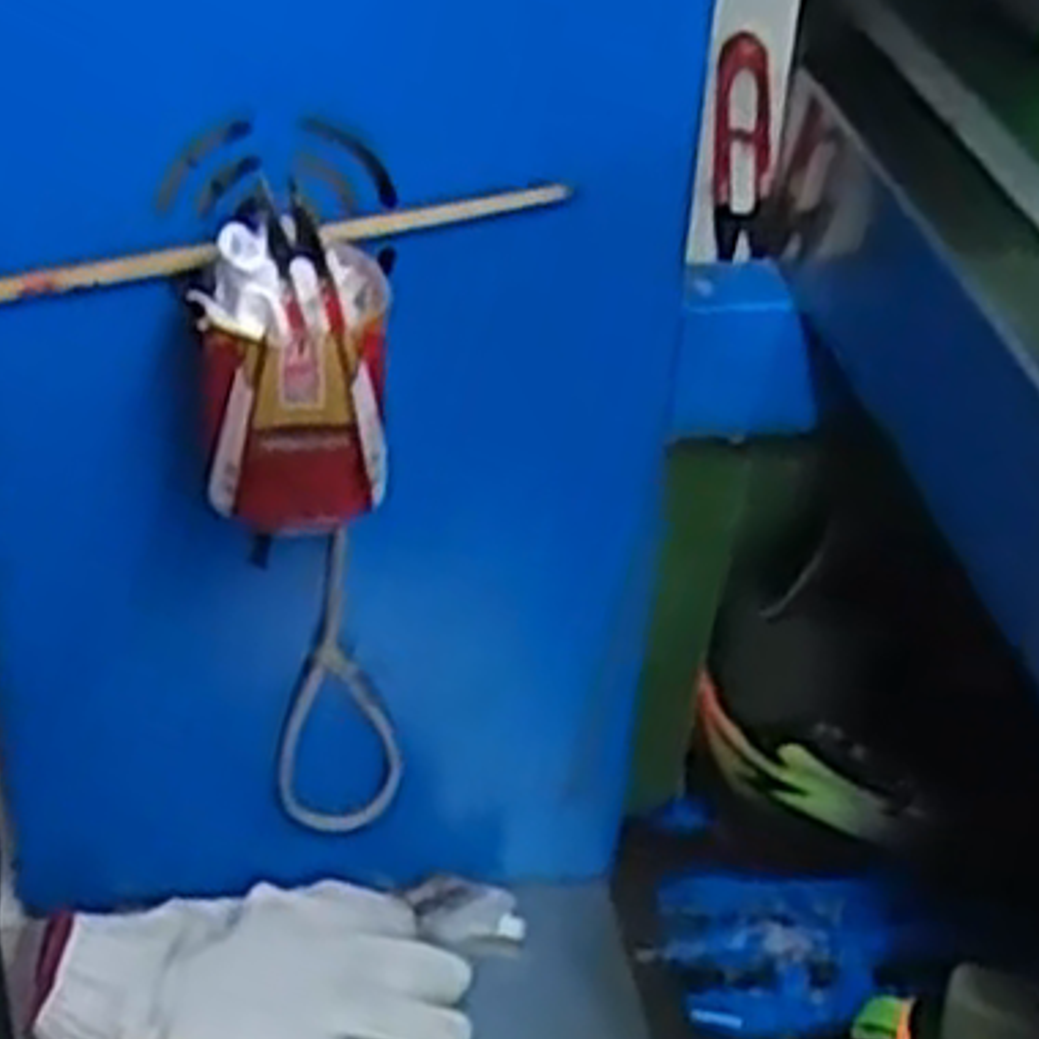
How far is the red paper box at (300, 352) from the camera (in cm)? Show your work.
Opposite edges: (290, 205), (288, 539)
Actual size ≈ 12.0 cm
Apparent size = √((290 - 288)² + (539 - 205)²) = 334 px
Focal length ≈ 1920 px
Distance from the camera = focal length × actual size / apparent size = 1920 × 12.0 / 334 = 69.0 cm
